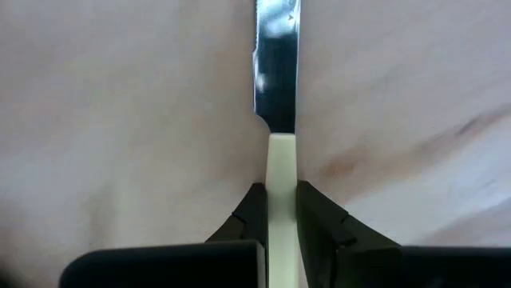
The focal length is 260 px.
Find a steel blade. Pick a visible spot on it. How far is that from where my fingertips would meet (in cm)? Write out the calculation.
Where the fingertips would meet: at (281, 191), depth ≈ 11.0 cm
Steel blade: at (275, 72), depth ≈ 9.7 cm
Ahead = object depth − fingertip depth = 9.7 − 11.0 = -1.3 cm
Right of the fingertips ≈ -0.3 cm
Down from the fingertips ≈ -4.7 cm
Distance = √(ahead² + right² + down²) = √((-1.3)² + (-0.3)² + (-4.7)²) = 4.9 cm
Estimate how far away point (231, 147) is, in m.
0.11
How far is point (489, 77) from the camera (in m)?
0.11
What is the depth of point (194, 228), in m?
0.12
